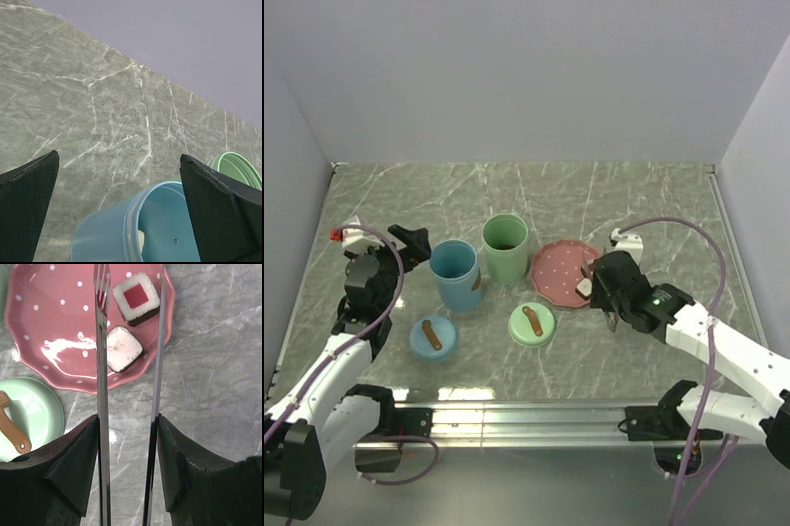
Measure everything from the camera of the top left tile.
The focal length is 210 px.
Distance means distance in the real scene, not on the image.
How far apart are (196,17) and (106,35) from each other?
0.209 m

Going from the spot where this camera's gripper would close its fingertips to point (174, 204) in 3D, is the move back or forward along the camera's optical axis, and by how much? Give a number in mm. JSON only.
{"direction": "forward", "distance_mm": 96}

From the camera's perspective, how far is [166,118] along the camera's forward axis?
0.514 meters

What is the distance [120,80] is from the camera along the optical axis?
488mm

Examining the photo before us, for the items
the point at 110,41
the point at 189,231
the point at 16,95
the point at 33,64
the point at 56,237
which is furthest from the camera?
the point at 110,41

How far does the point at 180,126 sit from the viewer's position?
0.527 meters

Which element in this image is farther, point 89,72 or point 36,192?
point 89,72

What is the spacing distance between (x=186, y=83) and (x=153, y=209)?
1.480 feet

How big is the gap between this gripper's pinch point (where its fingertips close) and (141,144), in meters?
0.282

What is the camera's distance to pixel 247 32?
1.624 feet

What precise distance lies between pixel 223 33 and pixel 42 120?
0.444m

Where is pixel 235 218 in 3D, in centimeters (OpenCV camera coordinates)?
(3.6, 3.0, 7.3)

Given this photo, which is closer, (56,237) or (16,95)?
(56,237)

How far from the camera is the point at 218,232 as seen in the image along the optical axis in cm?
8.7

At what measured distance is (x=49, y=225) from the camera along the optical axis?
27.3 centimetres

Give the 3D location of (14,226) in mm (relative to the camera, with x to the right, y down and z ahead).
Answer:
(-52, 42, 93)

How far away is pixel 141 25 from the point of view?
0.493m

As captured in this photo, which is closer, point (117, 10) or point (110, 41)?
point (117, 10)

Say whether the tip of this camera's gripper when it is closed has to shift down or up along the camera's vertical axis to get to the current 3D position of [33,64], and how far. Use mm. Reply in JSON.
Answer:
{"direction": "up", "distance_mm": 137}

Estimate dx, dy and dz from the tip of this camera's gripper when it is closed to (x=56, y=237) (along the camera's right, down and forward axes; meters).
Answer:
(-0.087, 0.118, 0.122)

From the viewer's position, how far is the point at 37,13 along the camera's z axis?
1.460ft

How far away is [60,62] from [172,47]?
279mm

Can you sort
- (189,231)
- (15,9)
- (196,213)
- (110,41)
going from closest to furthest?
(196,213), (189,231), (15,9), (110,41)

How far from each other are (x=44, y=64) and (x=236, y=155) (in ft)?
1.178

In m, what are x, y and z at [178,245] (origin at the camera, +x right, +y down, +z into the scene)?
(0.057, 0.139, 0.256)

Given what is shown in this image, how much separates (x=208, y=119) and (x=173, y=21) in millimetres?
284

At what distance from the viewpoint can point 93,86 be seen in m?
0.433
